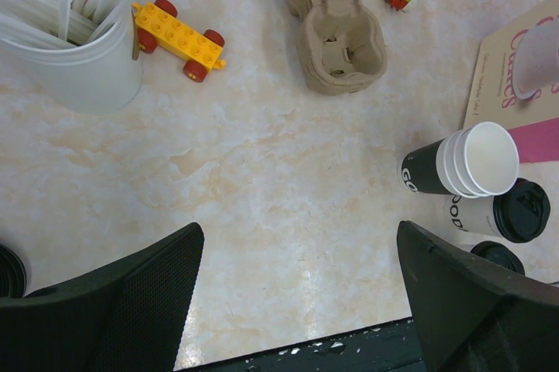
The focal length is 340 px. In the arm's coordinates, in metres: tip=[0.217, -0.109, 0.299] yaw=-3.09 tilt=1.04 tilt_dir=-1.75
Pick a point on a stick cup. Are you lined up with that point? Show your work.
Stick cup: at (89, 77)
Spot straight below the gripper: (215, 229)
Error right in the image ≈ -0.125 m
Error up in the image ≈ 0.130 m
Image right, in the arm's axes = (cos(yaw), sin(yaw)) = (cos(-3.09), sin(-3.09)) = (-0.999, -0.052)
Image up, in the arm's axes = (-sin(yaw), cos(yaw)) = (0.052, -0.999)
Move = error right × image right + error up × image up = -0.125 × (-0.999, -0.052) + 0.130 × (0.052, -0.999) = (0.132, -0.123) m
New position = tip + move = (0.217, -0.109) + (0.132, -0.123) = (0.349, -0.232) m
Length of the move = √(0.132² + (-0.123)²) = 0.180 m
Lined up (within 0.02 m)? 0.180 ≥ 0.02, so no
